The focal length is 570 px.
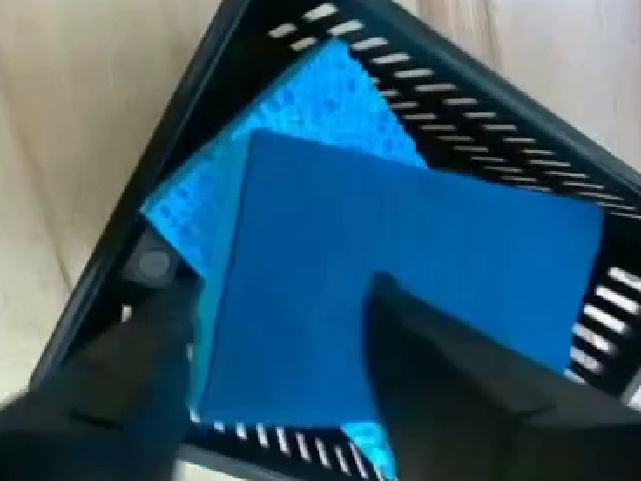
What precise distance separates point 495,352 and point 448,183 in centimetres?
6.5

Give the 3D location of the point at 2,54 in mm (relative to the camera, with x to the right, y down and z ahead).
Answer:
(-91, -53, 150)

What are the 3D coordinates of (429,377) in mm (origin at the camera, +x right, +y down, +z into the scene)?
(14, 18, 80)

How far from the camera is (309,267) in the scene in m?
0.126

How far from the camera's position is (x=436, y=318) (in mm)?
91

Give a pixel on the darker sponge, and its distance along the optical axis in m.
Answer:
[410,253], 0.135 m

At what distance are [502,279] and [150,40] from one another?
0.385 feet

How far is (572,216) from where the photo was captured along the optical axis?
0.147 m

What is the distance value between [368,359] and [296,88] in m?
0.067

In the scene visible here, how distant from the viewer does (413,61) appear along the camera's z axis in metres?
0.137

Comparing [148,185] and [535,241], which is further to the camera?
[535,241]

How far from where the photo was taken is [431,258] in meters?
0.137

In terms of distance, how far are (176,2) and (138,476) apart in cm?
13.8

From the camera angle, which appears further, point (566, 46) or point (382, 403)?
point (566, 46)

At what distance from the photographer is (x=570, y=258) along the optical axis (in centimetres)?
14.8

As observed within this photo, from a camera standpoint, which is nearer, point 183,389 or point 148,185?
point 183,389

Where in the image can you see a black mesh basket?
(410, 61)

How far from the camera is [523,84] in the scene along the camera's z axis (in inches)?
8.25

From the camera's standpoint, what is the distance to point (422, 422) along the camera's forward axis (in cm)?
8.3
